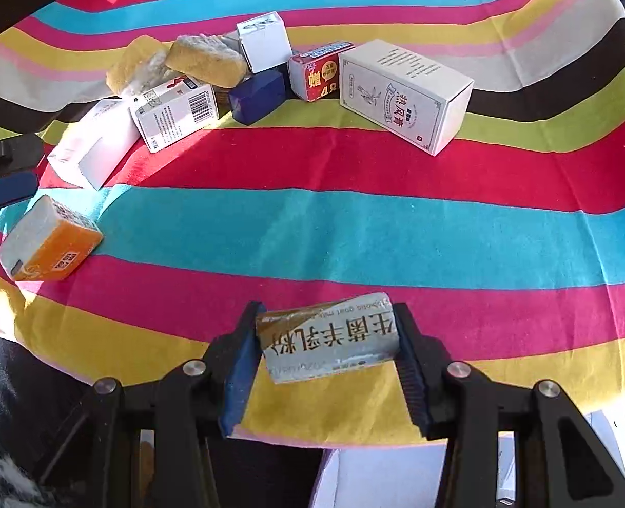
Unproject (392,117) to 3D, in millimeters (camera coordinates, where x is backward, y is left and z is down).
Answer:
(-217, -60, -102)

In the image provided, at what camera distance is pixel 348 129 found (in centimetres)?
23.5

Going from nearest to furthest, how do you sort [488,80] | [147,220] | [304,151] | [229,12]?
1. [147,220]
2. [304,151]
3. [488,80]
4. [229,12]

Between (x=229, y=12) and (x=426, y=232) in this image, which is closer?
(x=426, y=232)

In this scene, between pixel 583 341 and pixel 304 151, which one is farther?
pixel 304 151

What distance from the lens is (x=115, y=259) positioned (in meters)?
0.190

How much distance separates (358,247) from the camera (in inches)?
7.20

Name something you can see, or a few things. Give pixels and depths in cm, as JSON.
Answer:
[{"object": "dark blue box", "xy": [257, 97], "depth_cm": 23.2}, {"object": "red box", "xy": [321, 71], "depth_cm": 23.3}, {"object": "barcode", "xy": [200, 107], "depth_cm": 23.0}]

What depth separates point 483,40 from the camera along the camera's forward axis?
0.894 ft

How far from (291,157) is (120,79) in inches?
6.35

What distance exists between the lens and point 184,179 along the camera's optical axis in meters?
0.220

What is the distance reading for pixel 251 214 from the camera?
0.200 meters

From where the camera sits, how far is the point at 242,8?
0.356 m

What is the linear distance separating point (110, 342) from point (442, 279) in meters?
0.203

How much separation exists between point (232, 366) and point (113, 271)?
0.156 m

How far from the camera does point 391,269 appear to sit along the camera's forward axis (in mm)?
175

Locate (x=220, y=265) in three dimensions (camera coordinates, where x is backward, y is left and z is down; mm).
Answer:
(-183, 55, 8)

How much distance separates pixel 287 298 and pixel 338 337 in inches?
3.00
